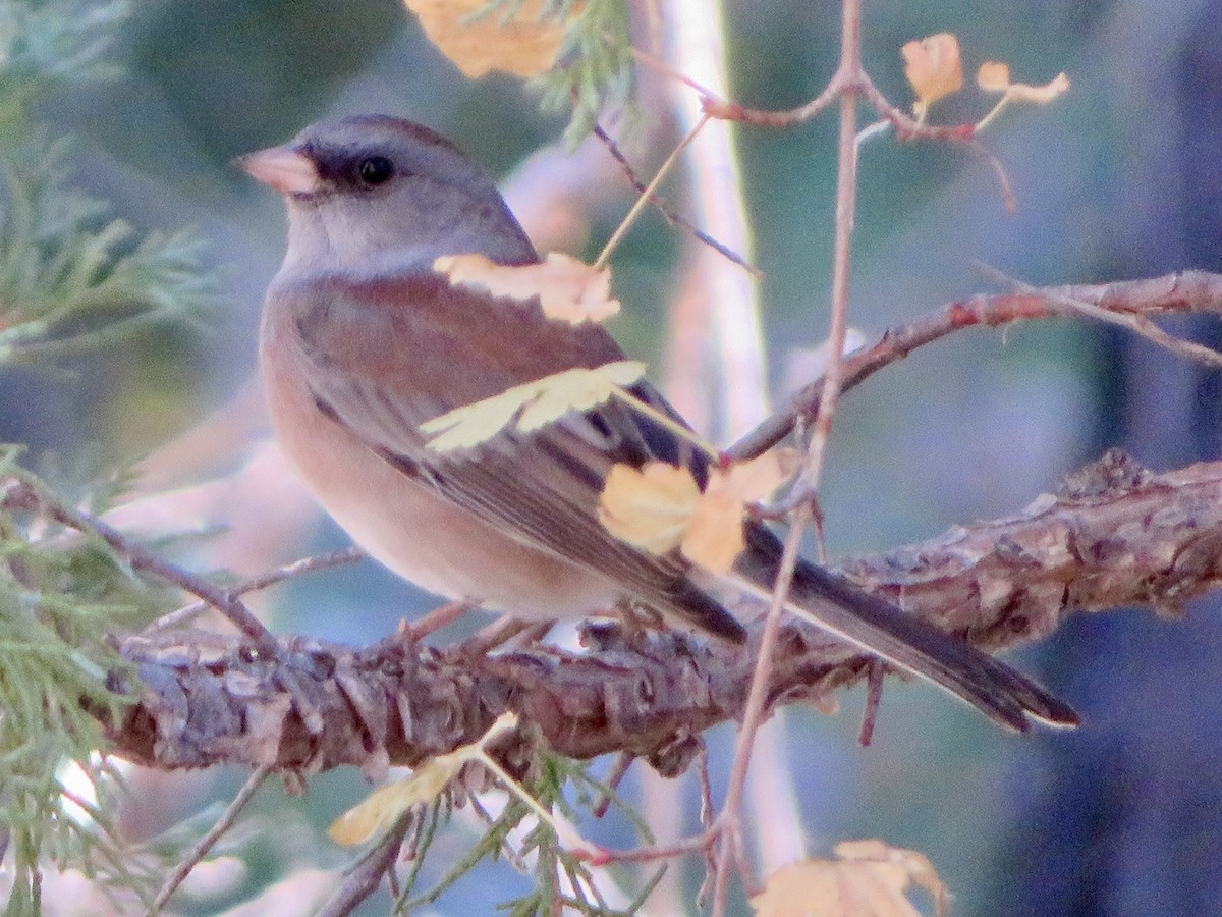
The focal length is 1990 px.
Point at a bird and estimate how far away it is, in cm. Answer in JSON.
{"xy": [512, 482], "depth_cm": 26.8}
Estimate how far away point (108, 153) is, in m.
0.356
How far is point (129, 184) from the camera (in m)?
0.360
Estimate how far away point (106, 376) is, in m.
0.359
